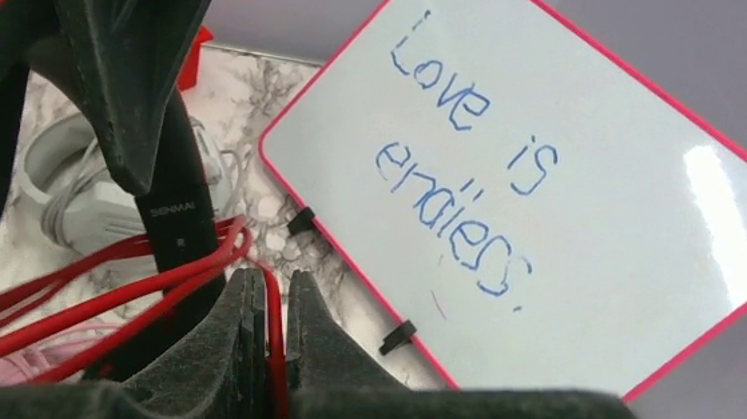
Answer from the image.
Side to side, the width of the whiteboard located at column 551, row 220 is about 28.8 cm.
Judging from the image, the whiteboard located at column 551, row 220 is about 41.4 cm long.
The z-distance from the camera to the whiteboard located at column 551, row 220 is 49.8 cm.
